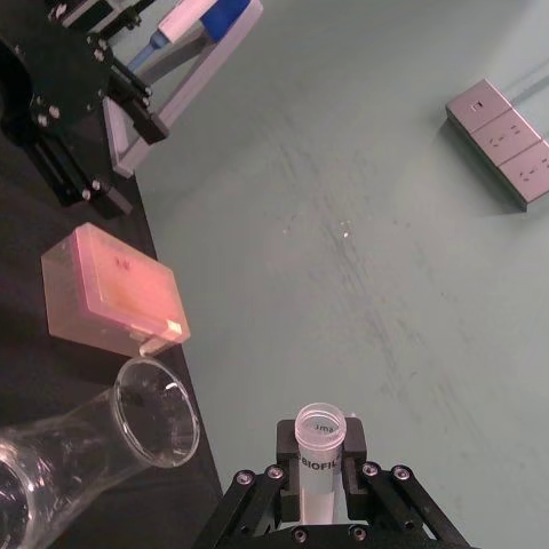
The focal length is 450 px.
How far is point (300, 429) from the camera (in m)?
0.15
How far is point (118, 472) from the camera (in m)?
0.17
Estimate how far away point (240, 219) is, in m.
0.98
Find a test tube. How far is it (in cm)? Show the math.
Location: (319, 422)
Edge pixels: (300, 463), (340, 463)
Span in the image = 340 − 300 = 40 px
True span ≈ 1.3 cm
Depth = focal length × true span ÷ span in the image = 450 × 1.3 ÷ 40 = 14.6 cm
